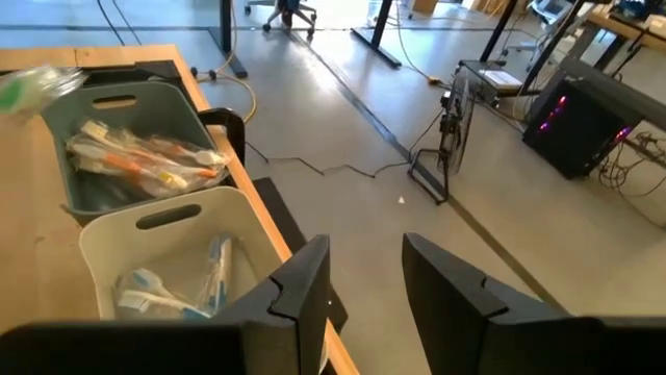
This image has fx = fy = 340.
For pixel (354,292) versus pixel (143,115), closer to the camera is pixel (143,115).
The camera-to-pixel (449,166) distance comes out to 1.61 metres.
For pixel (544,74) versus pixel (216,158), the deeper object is pixel (544,74).
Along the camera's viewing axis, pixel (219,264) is 0.33 metres out.
